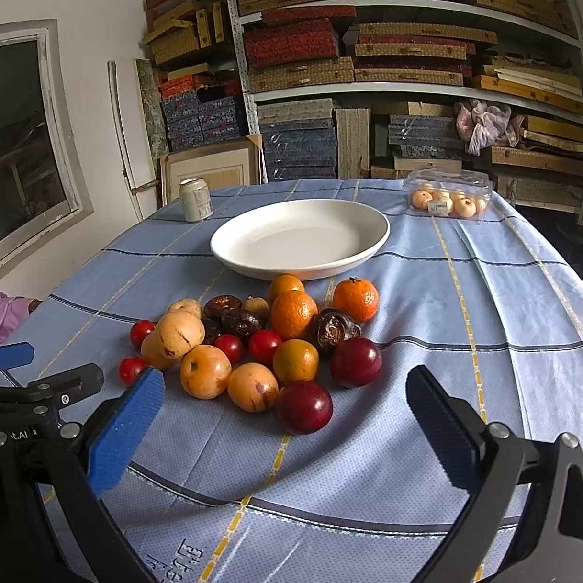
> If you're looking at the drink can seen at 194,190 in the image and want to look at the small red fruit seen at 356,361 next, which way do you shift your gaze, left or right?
right
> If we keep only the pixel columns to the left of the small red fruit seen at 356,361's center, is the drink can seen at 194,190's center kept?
yes
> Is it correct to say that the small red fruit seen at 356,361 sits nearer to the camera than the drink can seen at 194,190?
yes
